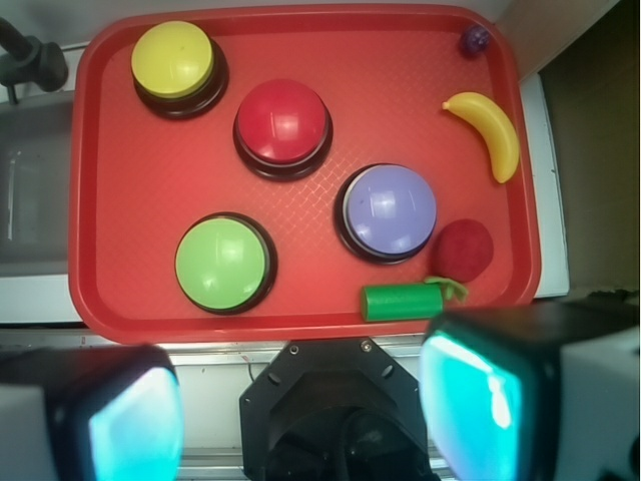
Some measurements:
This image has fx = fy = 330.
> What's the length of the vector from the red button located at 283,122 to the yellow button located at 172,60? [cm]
12.8
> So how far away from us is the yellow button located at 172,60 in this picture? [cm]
31.1
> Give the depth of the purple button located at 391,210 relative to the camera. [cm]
30.2
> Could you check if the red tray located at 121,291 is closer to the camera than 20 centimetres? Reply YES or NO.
NO
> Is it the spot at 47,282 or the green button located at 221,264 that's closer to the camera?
green button located at 221,264
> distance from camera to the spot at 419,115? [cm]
34.8
